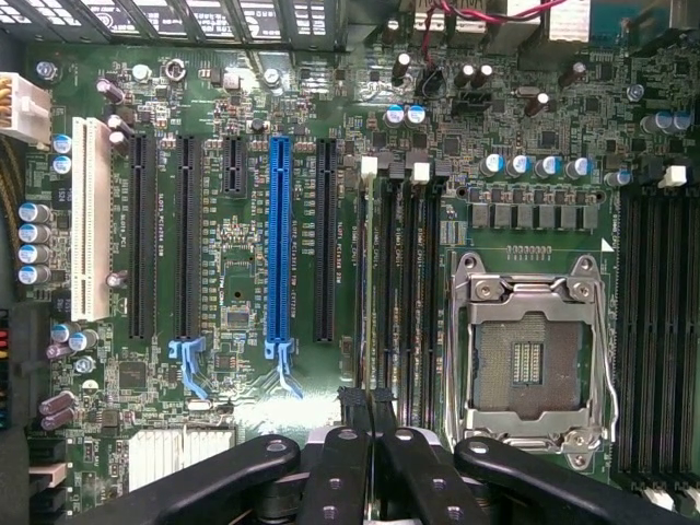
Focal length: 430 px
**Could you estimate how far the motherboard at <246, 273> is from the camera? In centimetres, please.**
roughly 19.8 cm

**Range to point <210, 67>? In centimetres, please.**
roughly 19.6 cm

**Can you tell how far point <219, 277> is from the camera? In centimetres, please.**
roughly 19.8 cm

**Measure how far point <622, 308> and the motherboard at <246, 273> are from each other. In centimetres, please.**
roughly 17.9 cm

